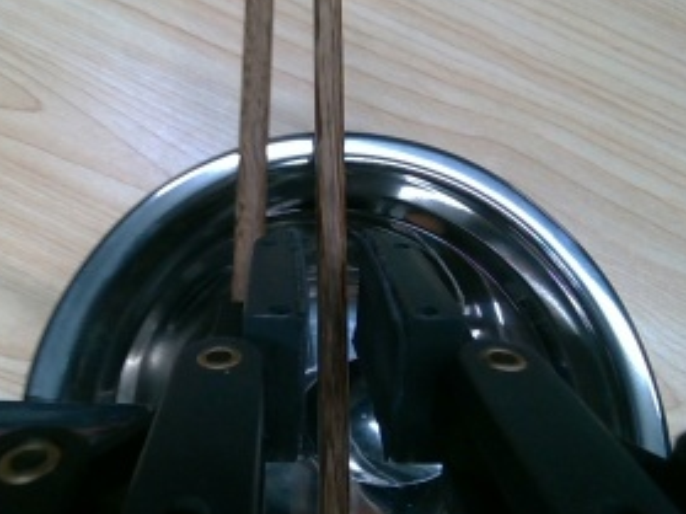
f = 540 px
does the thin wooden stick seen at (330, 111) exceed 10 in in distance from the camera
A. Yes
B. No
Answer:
B.
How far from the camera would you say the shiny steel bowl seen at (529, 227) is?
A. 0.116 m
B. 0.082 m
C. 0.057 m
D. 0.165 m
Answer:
A.
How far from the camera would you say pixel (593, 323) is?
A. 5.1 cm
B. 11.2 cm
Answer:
B.
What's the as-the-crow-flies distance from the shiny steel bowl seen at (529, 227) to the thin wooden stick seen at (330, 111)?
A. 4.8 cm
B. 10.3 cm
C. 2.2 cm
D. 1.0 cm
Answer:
A.
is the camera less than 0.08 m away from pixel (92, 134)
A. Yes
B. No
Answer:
B.
